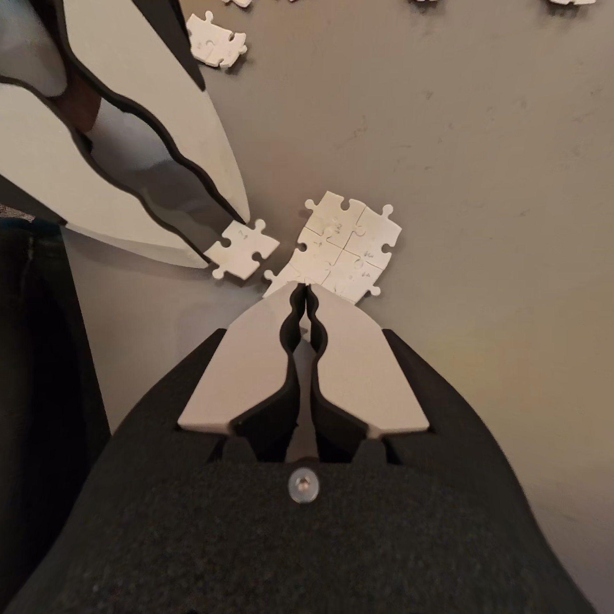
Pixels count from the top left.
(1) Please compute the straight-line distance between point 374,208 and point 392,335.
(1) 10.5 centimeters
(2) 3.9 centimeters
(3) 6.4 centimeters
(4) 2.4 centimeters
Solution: (1)
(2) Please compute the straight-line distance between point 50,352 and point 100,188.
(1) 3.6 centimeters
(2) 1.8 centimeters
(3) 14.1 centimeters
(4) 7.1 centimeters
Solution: (3)
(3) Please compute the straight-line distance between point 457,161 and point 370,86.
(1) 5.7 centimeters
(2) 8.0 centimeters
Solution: (2)
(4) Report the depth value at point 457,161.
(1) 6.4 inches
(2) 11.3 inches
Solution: (1)
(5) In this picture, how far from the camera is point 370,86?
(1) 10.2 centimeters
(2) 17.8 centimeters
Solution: (2)
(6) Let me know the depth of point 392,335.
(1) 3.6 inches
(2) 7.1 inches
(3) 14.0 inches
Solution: (1)
